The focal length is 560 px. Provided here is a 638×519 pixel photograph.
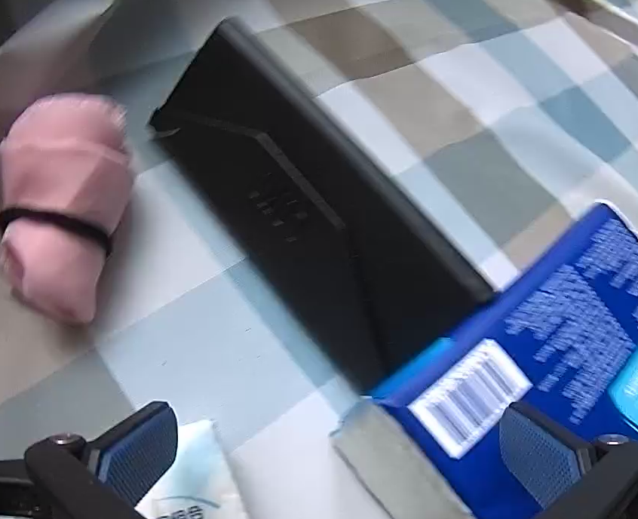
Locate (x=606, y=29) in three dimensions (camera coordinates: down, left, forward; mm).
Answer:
(-219, -268, 448)

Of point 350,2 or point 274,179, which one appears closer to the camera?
point 274,179

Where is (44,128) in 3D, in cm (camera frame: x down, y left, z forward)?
(-4.9, 10.3, 18.9)

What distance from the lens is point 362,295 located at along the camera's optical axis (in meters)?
0.208

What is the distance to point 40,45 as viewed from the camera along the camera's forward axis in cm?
22.4

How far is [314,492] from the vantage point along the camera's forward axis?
0.196 metres

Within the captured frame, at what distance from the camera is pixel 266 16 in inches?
12.87

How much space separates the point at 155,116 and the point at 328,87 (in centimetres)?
10.3

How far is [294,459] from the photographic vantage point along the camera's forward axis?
20.1cm

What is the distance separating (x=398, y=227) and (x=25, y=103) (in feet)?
0.584

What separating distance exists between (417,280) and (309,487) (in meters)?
0.087

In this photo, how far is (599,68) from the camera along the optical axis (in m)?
0.405

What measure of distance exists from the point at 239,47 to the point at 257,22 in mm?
110

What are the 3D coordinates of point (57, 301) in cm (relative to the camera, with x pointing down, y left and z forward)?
(1.5, 9.4, 18.6)

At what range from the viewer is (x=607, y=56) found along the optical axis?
16.42 inches

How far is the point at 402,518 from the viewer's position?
0.614 feet

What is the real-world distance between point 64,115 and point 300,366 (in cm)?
13.4

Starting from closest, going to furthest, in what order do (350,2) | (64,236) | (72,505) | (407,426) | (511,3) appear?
(72,505) → (407,426) → (64,236) → (350,2) → (511,3)

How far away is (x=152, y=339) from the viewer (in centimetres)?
21.2

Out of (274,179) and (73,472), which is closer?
(73,472)

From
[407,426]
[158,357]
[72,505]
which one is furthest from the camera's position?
[158,357]

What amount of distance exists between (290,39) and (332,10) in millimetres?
48

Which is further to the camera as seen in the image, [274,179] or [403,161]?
[403,161]
